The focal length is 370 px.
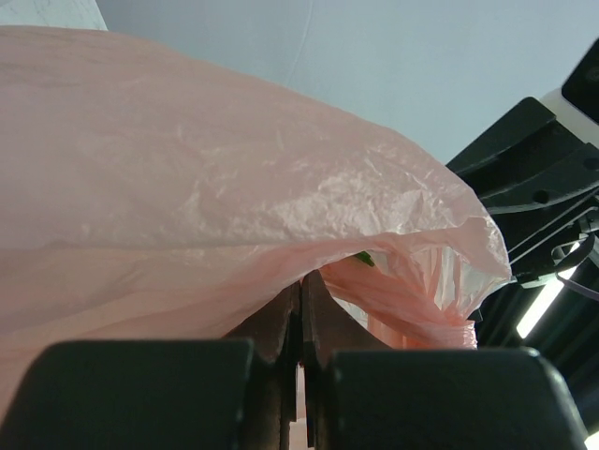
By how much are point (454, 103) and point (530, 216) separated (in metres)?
0.53

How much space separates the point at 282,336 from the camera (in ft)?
0.26

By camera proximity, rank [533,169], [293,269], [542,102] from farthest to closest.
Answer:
[542,102]
[533,169]
[293,269]

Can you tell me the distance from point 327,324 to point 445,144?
727 millimetres

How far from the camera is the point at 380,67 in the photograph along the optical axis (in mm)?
607

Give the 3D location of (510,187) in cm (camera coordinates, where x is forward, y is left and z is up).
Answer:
(19.5, -11.1, 2.1)

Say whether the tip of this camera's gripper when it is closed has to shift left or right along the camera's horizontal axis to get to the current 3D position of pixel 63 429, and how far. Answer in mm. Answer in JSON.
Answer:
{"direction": "left", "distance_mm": 18}

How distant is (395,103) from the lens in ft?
2.16

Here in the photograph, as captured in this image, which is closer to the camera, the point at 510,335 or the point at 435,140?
the point at 435,140

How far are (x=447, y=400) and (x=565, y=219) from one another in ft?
0.77

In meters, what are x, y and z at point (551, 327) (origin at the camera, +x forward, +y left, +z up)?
(2.816, -1.918, -0.786)

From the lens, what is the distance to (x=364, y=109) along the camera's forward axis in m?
0.66

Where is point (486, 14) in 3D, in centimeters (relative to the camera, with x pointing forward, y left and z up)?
(56.9, -28.5, 33.2)

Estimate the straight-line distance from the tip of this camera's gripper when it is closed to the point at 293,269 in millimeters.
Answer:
50

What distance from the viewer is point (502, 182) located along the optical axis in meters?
0.21

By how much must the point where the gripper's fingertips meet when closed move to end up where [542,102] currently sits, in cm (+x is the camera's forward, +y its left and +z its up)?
(8.0, -15.2, 9.7)

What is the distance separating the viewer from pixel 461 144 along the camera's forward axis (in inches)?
29.07

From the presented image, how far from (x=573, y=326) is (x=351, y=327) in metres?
3.36

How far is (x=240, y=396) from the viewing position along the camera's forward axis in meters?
0.03

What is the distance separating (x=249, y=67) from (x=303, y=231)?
559 mm

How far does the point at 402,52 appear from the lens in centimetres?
59.4

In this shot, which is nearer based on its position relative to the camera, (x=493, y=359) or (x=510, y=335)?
(x=493, y=359)

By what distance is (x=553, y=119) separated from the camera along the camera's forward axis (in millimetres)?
209

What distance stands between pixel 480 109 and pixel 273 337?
2.417 ft

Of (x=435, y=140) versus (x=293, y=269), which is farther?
(x=435, y=140)

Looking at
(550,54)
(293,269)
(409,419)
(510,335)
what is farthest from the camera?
(510,335)

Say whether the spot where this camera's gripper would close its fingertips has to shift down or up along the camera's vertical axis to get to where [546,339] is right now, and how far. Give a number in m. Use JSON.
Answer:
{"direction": "down", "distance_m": 0.864}
